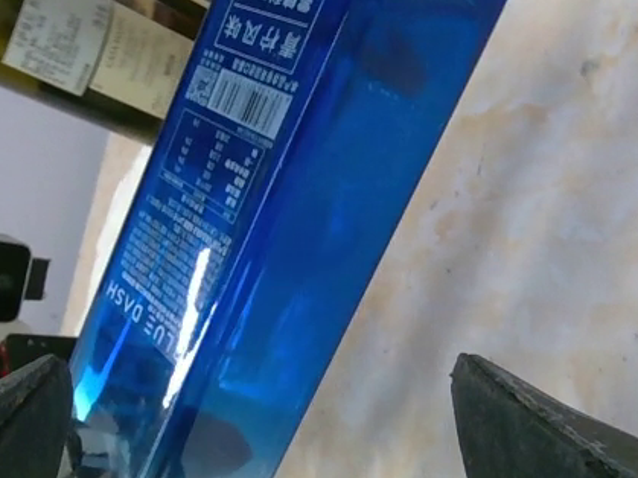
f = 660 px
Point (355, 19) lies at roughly 16.3 cm from the camera.
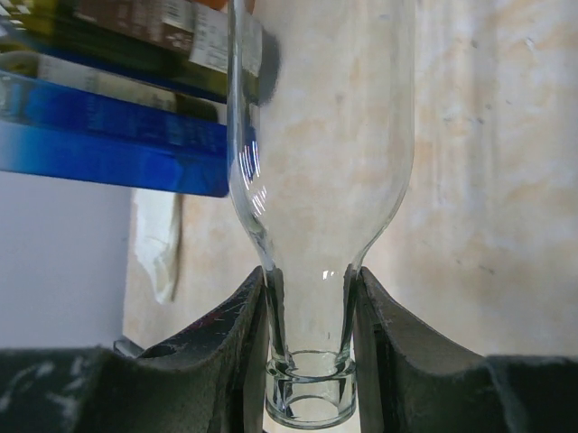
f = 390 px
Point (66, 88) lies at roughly 34.9 cm from the camera.
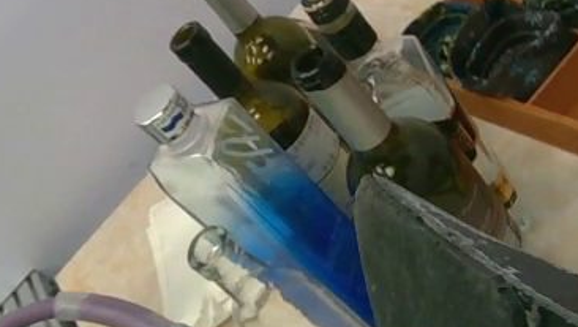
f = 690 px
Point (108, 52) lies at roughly 92.7 cm from the camera.
